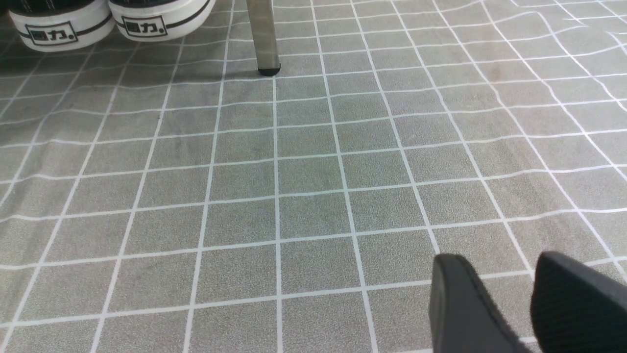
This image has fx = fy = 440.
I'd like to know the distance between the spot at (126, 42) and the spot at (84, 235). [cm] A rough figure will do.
approximately 27 centimeters
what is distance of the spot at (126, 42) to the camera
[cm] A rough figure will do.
approximately 47 centimeters
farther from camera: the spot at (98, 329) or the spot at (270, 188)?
the spot at (270, 188)
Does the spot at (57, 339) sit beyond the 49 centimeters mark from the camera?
no
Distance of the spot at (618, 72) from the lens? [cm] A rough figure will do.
approximately 41 centimeters
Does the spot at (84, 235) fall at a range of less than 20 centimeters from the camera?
no
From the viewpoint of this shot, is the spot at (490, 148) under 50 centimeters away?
yes
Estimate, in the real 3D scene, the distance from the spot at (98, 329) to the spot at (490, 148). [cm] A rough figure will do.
approximately 29 centimeters
